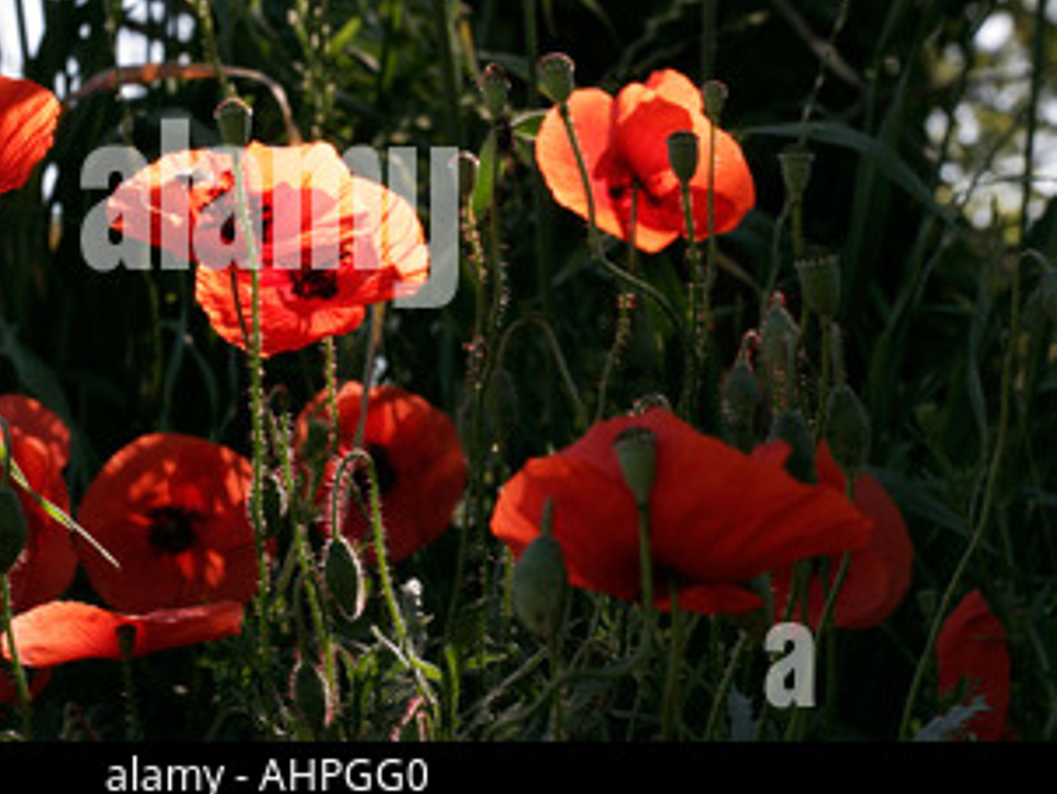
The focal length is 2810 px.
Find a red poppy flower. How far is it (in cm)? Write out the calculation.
Position in the image: (687, 515)
Edge pixels: (498, 498), (869, 533)
Size in pixels = sqrt((869 - 498)^2 + (533 - 498)^2) = 373 px
Physical size: about 7.2 cm
Depth = focal length * physical size / size in pixels = 2810 * 7.2 / 373 = 54.2 cm
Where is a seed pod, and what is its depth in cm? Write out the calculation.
Position in the image: (540, 582)
Edge pixels: (540, 634), (544, 505)
Size in pixels = sqrt((544 - 540)^2 + (634 - 505)^2) = 129 px
Physical size: about 2.4 cm
Depth = focal length * physical size / size in pixels = 2810 * 2.4 / 129 = 52.3 cm
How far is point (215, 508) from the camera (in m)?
0.782
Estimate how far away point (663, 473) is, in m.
0.540
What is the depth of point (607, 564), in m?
0.562
